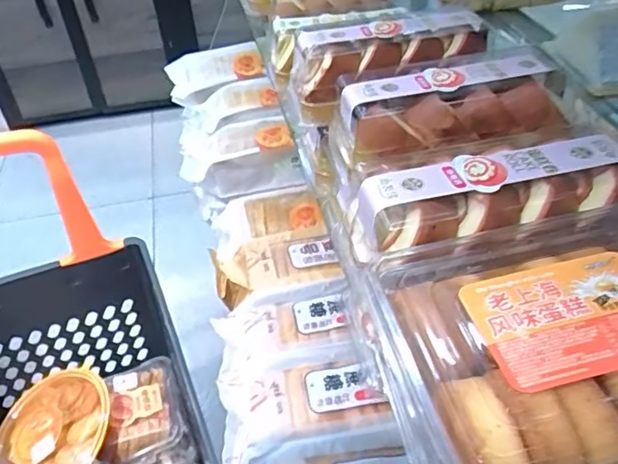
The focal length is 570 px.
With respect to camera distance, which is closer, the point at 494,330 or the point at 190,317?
the point at 494,330

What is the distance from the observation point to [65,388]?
97.9cm

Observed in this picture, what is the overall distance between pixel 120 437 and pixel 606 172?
0.84 metres

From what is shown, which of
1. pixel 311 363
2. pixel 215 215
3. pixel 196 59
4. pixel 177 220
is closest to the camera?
pixel 311 363

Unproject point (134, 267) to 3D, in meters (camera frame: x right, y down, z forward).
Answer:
(-0.294, 0.060, 0.959)

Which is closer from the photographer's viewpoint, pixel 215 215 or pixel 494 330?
pixel 494 330

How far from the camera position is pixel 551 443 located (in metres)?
0.25

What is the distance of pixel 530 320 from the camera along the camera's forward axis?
0.29 m

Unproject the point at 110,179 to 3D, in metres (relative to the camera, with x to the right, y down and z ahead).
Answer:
(-0.718, -0.190, 2.067)

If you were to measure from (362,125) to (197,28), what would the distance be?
1.79m

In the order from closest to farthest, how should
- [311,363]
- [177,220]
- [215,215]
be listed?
[311,363]
[215,215]
[177,220]

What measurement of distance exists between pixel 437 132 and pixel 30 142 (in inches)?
24.11

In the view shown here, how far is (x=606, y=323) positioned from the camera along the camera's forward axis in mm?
281

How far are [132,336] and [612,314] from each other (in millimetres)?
900

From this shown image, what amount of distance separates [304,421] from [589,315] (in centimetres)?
38.2

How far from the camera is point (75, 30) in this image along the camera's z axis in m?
2.10

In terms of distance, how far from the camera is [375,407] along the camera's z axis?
2.005 feet

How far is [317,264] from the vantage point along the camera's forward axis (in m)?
0.78

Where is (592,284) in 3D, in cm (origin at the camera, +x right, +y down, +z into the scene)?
(15.0, 2.8, 30.1)

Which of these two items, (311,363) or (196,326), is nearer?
(311,363)

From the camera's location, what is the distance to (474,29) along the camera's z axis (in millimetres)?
555

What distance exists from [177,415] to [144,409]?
0.06m

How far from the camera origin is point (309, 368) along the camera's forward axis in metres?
0.66
